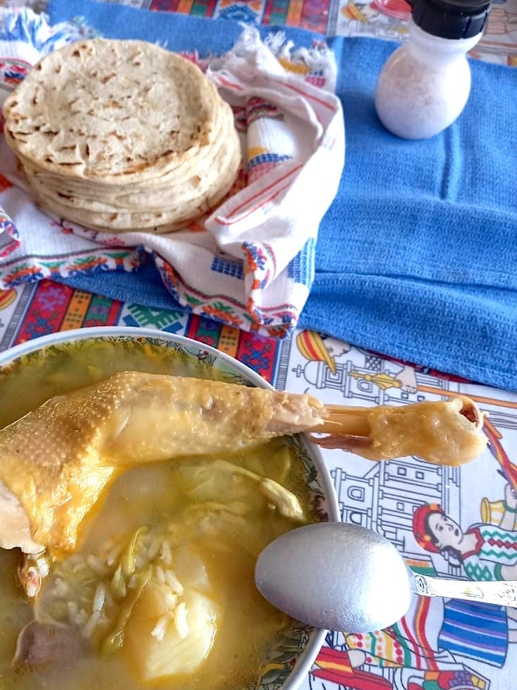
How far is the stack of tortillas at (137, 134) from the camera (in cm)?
42.6
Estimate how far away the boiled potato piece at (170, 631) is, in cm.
28.1
